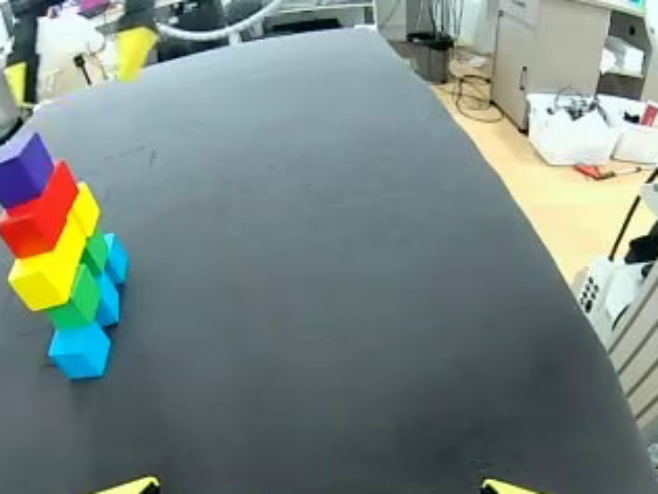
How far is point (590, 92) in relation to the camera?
1.813m

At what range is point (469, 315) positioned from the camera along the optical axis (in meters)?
0.278

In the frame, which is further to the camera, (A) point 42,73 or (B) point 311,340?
(A) point 42,73

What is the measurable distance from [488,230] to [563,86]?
1.923 m

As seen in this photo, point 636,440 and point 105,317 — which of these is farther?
point 105,317

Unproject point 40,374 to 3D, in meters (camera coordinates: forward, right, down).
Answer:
(0.269, -0.218, 0.086)

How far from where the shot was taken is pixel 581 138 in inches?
66.42

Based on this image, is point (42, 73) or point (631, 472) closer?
point (631, 472)

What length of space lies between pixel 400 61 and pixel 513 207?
0.367 metres

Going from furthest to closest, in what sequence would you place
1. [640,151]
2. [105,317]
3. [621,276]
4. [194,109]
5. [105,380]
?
[640,151] > [621,276] > [194,109] > [105,317] > [105,380]

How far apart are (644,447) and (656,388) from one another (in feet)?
1.329

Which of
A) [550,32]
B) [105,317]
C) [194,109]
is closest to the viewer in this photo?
[105,317]

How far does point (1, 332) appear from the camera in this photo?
0.304 metres

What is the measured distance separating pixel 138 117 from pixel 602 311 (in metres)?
0.831

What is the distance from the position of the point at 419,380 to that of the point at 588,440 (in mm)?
111

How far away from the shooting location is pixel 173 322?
29.4cm

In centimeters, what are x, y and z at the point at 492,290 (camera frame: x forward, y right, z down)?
(29.2, 11.4, 2.8)

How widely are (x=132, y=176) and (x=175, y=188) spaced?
7.7cm

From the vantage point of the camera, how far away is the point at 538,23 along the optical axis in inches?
62.32

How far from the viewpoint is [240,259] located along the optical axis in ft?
1.096

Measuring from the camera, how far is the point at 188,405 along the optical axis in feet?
0.803

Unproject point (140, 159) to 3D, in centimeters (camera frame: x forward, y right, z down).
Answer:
(47.8, -21.8, -11.0)

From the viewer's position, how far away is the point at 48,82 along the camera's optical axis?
168.6 cm
